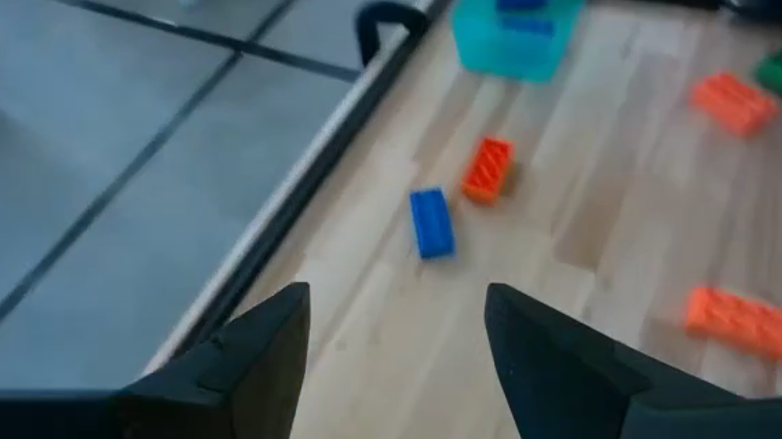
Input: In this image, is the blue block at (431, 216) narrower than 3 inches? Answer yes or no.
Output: Yes
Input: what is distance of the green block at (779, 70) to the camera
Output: 16.4 inches
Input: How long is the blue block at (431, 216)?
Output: 2.5 inches
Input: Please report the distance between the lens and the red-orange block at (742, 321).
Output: 12.5 inches
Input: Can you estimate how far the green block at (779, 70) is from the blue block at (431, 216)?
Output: 14.1 inches
